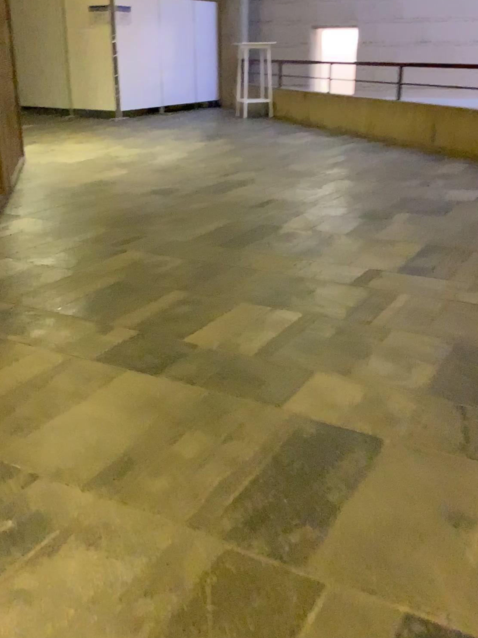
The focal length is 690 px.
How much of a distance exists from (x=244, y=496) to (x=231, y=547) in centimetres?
19

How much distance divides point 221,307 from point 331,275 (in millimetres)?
686

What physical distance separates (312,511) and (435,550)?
0.96ft

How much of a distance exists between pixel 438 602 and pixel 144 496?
72cm

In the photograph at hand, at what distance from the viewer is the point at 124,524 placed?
5.31ft

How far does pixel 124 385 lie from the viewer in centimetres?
228

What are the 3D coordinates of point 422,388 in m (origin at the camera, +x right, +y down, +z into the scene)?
(0.60, 0.23, 2.25)

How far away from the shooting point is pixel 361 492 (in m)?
1.73

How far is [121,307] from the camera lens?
9.69 ft

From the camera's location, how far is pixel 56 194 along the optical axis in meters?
4.95

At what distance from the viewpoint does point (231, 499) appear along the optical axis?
1.71 m

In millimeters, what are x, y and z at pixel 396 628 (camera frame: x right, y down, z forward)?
(298, 584, 1325)

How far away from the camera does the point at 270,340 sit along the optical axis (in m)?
2.61

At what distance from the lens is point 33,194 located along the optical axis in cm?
495

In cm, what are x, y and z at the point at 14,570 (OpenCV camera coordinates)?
(-47, 53, 148)

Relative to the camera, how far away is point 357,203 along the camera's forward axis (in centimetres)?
478

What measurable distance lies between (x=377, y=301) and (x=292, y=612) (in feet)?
6.00

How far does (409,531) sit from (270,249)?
2369 mm
